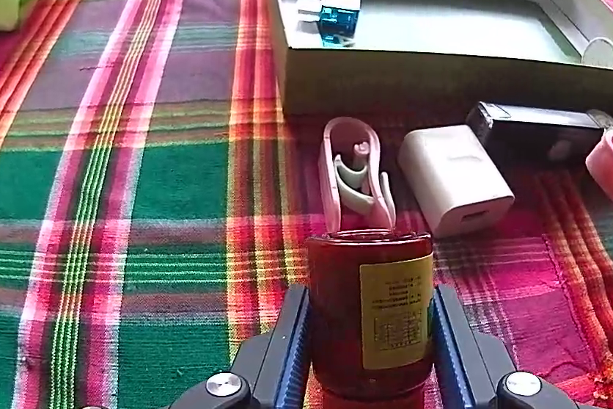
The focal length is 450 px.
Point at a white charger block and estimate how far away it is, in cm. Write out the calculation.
Pixel: (456, 182)
Edges: (431, 128), (479, 228)
Span in pixels = √((479 - 431)² + (228 - 128)²) = 111 px
Physical span ≈ 4.4 cm
Distance from the camera = focal length · physical span / span in pixels = 450 · 4.4 / 111 = 17.8 cm
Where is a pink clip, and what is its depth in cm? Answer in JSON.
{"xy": [356, 166], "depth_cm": 16.9}
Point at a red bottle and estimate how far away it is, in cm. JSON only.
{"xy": [372, 313], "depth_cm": 9.8}
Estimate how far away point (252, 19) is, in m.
0.242
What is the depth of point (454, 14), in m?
0.283
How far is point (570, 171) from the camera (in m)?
0.210
